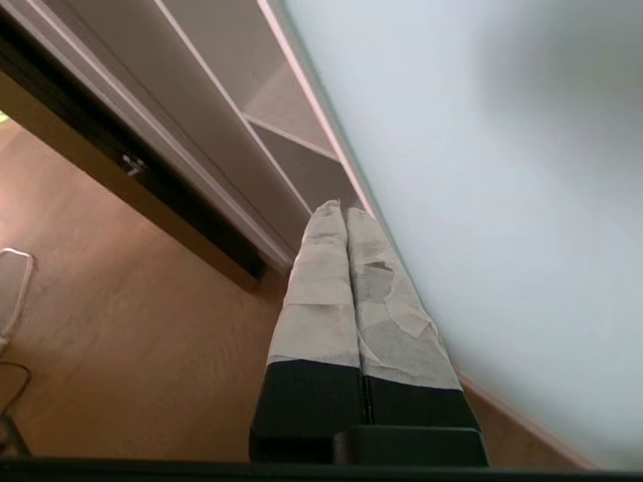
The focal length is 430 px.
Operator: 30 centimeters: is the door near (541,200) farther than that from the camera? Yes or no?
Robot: no
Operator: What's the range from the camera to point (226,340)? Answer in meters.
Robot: 1.100 meters
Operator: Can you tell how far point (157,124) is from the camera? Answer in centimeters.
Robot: 62.8 centimeters
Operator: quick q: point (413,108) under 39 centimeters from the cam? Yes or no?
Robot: yes
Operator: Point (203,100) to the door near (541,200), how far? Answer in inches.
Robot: 21.9 inches
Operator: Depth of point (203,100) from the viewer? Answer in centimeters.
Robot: 65.4 centimeters
